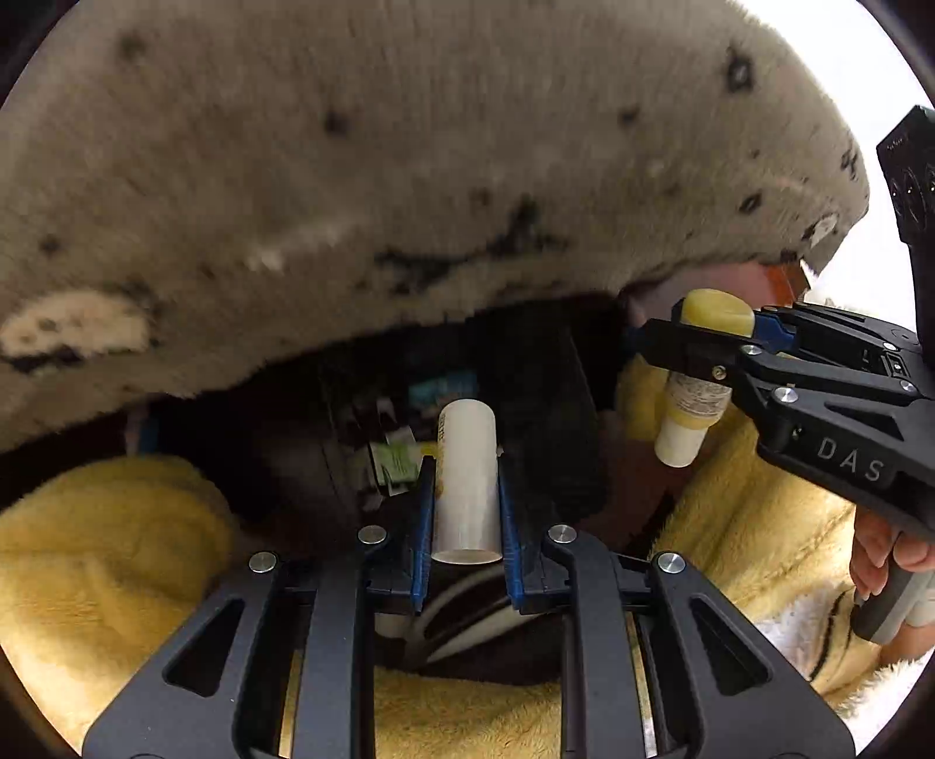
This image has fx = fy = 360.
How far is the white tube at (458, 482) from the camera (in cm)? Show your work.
True span ≈ 1.8 cm
Endpoints: (436, 482), (498, 482)
Span in the image = 498 − 436 = 62 px
Depth = focal length × true span / span in the image = 360 × 1.8 / 62 = 10.5 cm
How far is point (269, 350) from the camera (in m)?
0.17
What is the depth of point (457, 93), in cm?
7.4
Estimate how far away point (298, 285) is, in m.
0.13
